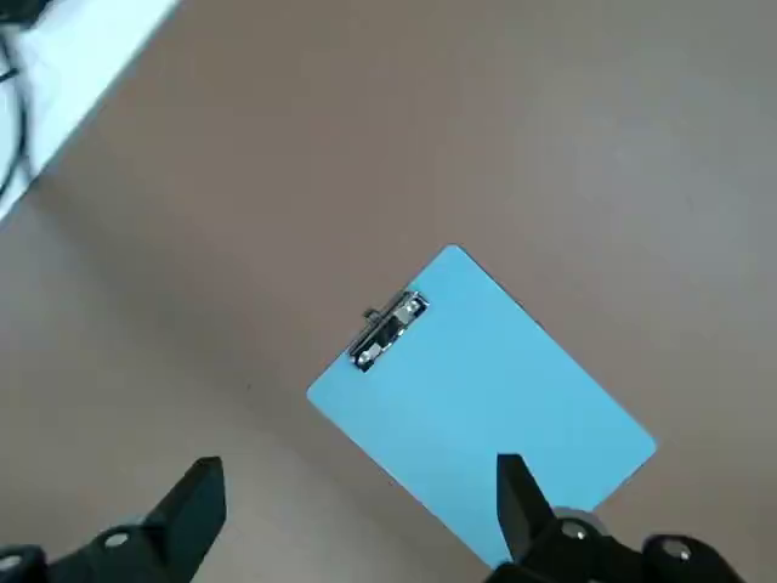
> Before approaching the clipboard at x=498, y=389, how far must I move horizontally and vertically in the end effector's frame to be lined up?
12.0 centimeters to the right / 8.4 centimeters down
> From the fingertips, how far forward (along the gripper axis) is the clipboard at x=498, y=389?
32.7 centimeters
